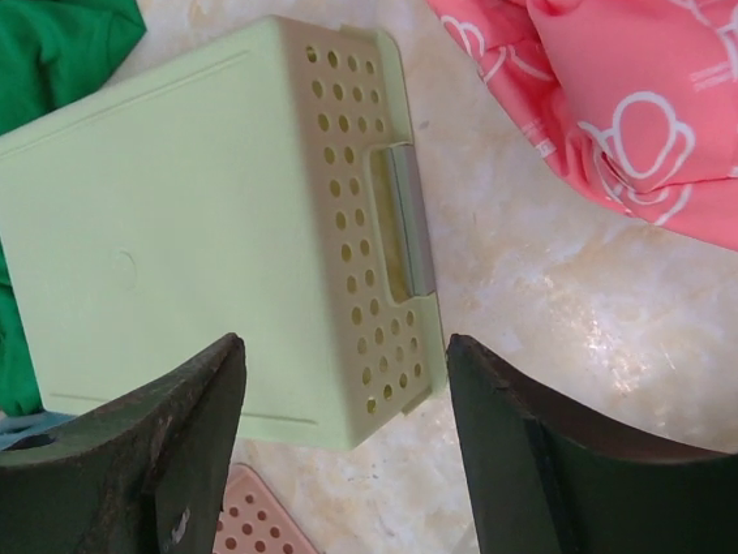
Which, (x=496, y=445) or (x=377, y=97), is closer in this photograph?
(x=496, y=445)

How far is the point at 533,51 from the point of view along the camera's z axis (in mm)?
203

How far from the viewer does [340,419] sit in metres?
0.228

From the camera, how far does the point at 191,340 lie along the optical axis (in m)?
0.264

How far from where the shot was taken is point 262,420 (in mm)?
250

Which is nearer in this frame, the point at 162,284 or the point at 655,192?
the point at 655,192

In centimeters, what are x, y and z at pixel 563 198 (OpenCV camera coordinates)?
(9.1, -3.6, 23.9)

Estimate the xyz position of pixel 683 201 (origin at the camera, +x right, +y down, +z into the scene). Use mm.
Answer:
(98, -24, 159)

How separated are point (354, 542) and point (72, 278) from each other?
0.254 m

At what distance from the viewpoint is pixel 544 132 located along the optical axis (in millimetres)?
195

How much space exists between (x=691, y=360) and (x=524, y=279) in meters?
0.080

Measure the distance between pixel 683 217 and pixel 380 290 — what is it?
132 mm

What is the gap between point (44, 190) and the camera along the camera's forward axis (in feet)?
1.004

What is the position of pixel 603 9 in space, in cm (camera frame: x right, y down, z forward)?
(6.9, -7.9, 14.9)

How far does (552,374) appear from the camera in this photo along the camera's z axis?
0.259 meters

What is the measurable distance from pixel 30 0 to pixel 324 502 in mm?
405

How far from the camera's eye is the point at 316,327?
22.3cm

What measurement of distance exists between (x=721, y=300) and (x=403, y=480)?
0.201 meters

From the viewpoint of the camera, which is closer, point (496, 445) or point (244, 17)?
point (496, 445)

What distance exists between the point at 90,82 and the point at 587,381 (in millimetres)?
385

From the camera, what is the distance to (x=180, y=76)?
0.761ft

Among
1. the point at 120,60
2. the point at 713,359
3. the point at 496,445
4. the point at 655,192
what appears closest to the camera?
the point at 496,445

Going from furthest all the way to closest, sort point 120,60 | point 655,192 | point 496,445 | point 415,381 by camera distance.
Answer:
point 120,60, point 415,381, point 655,192, point 496,445
